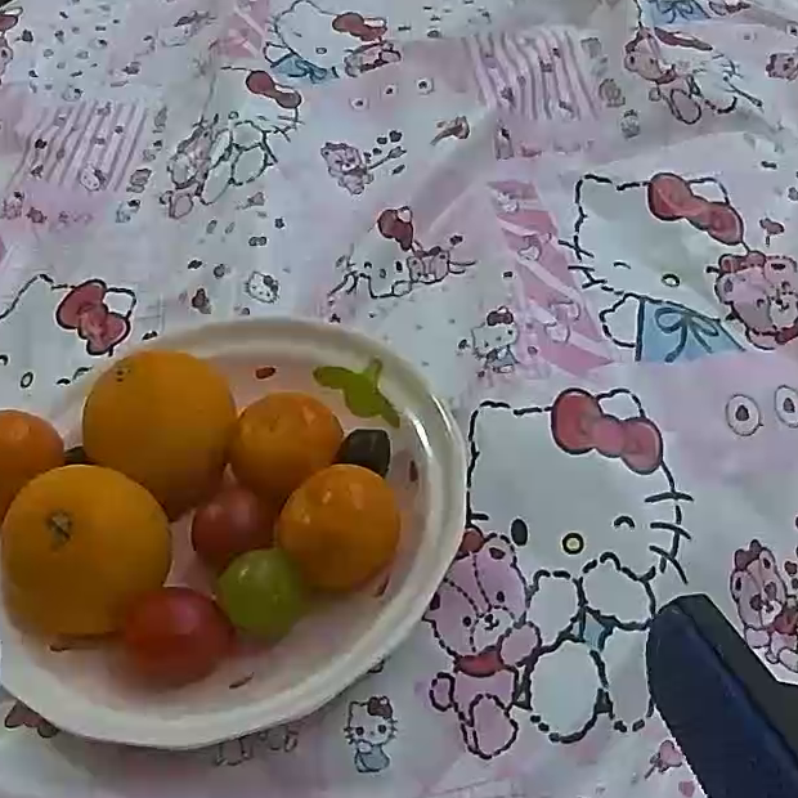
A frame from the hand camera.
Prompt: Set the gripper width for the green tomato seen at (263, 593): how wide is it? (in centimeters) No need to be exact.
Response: 3 cm

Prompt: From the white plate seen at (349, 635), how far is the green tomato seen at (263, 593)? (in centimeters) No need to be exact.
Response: 3 cm

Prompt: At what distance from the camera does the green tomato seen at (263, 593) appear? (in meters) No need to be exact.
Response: 0.26 m

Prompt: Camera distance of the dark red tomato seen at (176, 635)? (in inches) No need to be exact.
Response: 10 in

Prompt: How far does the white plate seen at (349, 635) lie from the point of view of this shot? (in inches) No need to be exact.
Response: 10 in

